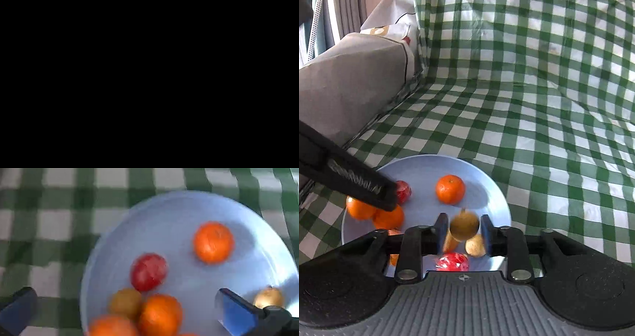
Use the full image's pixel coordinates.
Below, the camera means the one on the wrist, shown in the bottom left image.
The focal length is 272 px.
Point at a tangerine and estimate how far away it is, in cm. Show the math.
Location: (213, 242)
Endpoints: (201, 260), (225, 225)
Apparent size = √((225 - 201)² + (260 - 225)²) = 42 px
Real size ≈ 3.8 cm
Depth = focal length × real size / apparent size = 272 × 3.8 / 42 = 24.6 cm
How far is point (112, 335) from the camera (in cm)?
16.7
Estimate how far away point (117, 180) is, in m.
0.28
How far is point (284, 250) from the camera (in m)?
0.23
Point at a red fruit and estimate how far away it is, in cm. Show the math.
Location: (148, 271)
Endpoints: (148, 253), (148, 291)
Apparent size = 291 - 253 = 38 px
Real size ≈ 3.0 cm
Depth = focal length × real size / apparent size = 272 × 3.0 / 38 = 21.5 cm
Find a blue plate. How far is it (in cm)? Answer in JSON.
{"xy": [272, 235], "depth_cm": 23.5}
